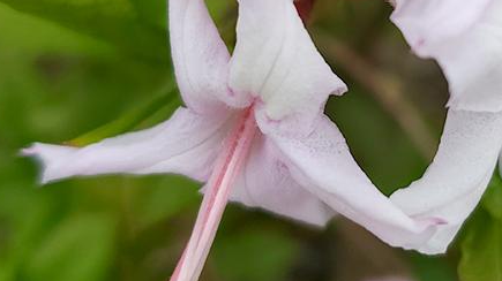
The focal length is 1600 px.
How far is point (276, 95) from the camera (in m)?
0.147
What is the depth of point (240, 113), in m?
0.156
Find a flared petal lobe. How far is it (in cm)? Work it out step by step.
Pixel: (141, 150)
Edges: (25, 154), (224, 138)
Apparent size = √((224 - 25)² + (154 - 138)²) = 200 px
True size ≈ 1.9 cm
Depth = focal length · true size / apparent size = 1600 · 1.9 / 200 = 15.2 cm
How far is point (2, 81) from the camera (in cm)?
24.3
